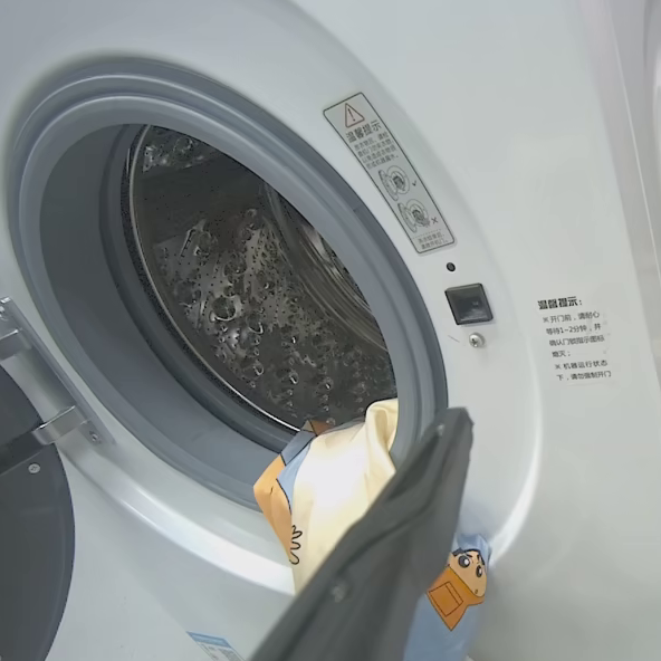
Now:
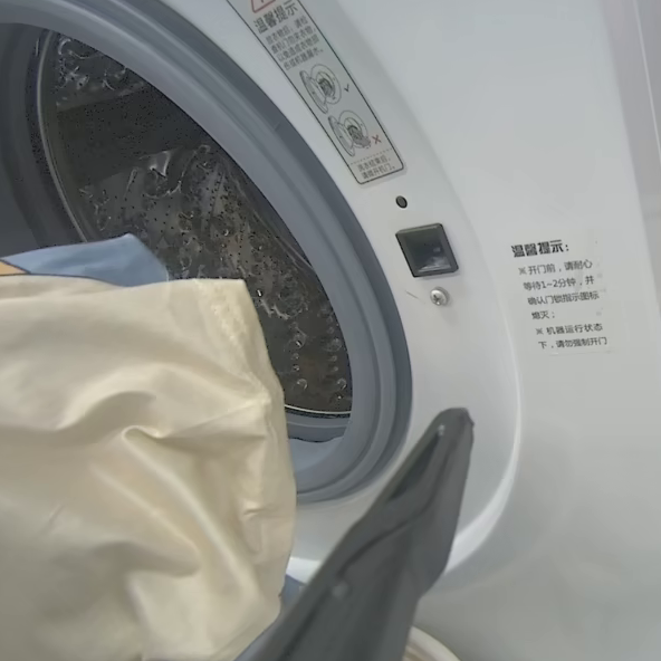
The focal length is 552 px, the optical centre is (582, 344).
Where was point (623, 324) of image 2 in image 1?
[623, 361]
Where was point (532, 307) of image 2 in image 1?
[552, 348]
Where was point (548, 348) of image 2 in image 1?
[564, 380]
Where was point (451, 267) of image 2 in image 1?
[487, 317]
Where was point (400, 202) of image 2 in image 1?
[449, 267]
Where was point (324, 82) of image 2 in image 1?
[397, 178]
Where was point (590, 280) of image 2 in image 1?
[597, 327]
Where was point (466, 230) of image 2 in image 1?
[501, 288]
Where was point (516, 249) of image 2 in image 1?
[541, 303]
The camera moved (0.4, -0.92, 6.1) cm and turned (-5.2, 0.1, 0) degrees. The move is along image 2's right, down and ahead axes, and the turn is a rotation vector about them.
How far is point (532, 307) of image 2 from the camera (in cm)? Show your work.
Match in image 1: (552, 348)
Lens distortion: small
Corrected for the turn = (552, 348) rotated by (5.2, -0.1, 0) degrees = (551, 298)
Parallax in x = 551 - 532 = 19 px
Pixels from centre = 551 - 582 = -31 px
Depth = (focal length · move right - pixels from centre · move ahead) / parallax = (552 · 0.4 - (-31) · 6.1) / 19 = (220.8 - (-189.1)) / 19 = 409.9 / 19 = 21.6 cm
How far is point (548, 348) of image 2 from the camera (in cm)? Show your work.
Match in image 1: (564, 380)
Lens distortion: small
Corrected for the turn = (564, 380) rotated by (5.2, -0.1, 0) degrees = (563, 330)
Parallax in y = 330 - 348 = -18 px
Pixels from centre = 330 - 344 = -14 px
Depth = (focal length · move down - pixels from centre · move ahead) / parallax = (552 · (-0.92) - (-14) · 6.1) / (-18) = (-507.84 - (-85.4)) / (-18) = -422.44 / (-18) = 23.5 cm
